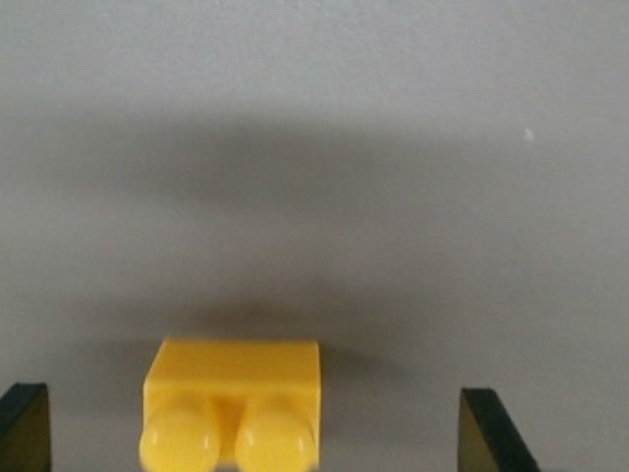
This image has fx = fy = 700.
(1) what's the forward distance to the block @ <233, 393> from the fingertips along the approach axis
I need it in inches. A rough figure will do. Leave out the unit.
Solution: 3
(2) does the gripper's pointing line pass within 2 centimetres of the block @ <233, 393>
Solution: No
